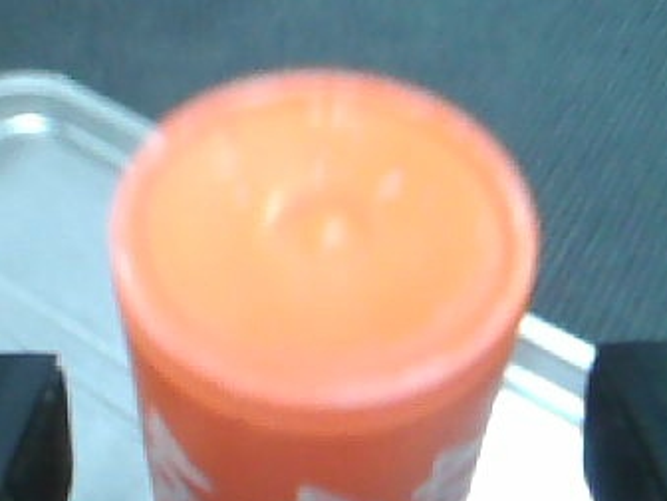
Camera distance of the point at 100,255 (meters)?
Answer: It's 0.199 m away.
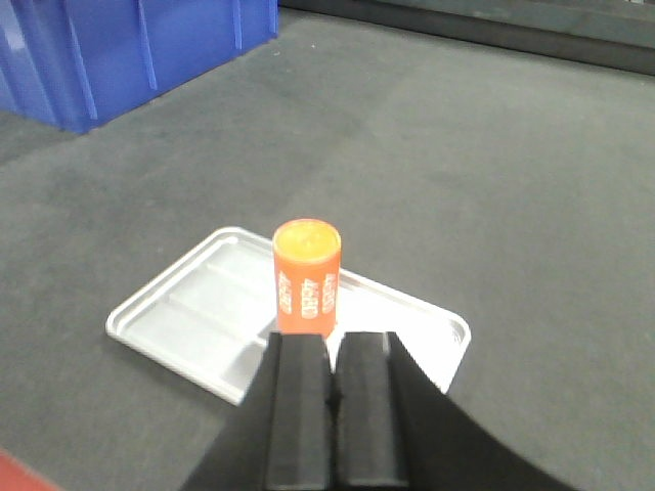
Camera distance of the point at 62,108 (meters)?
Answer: It's 0.582 m away.
